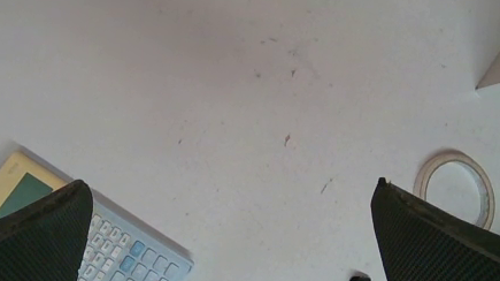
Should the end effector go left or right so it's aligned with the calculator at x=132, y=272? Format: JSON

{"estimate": "left"}

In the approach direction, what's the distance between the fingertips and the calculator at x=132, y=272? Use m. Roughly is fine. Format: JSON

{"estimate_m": 0.06}

